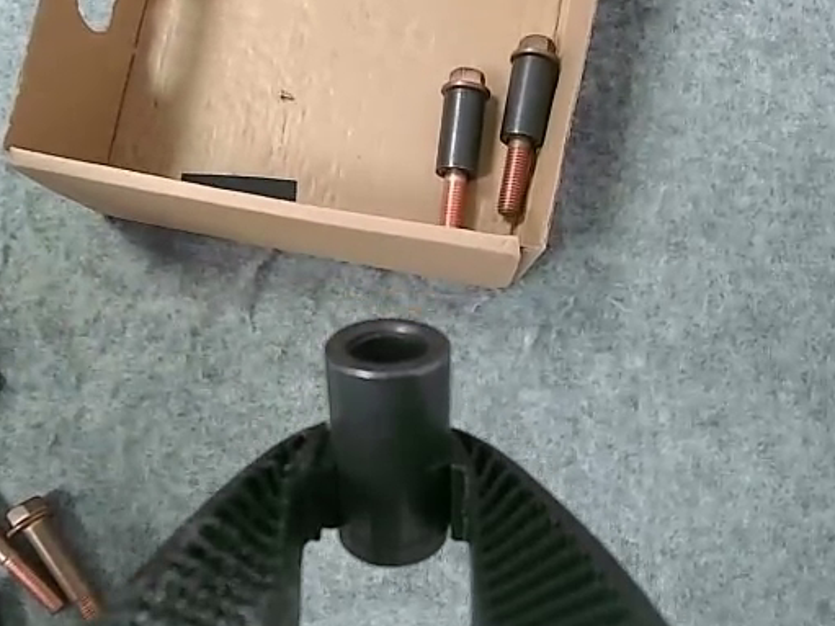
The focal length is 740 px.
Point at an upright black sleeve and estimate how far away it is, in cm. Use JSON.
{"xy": [389, 432], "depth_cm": 12.1}
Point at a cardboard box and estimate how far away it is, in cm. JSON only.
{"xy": [254, 213], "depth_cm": 26.1}
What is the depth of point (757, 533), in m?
0.305
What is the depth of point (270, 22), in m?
0.336
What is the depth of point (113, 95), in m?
0.326
